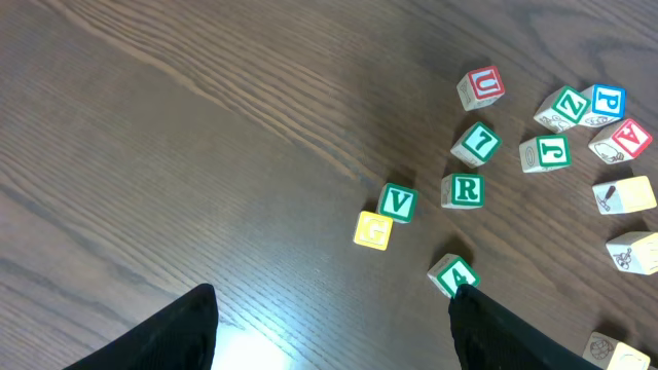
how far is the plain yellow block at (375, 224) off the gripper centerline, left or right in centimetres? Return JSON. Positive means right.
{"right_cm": 4.1}
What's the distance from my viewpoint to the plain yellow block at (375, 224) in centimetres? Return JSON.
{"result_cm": 30.4}
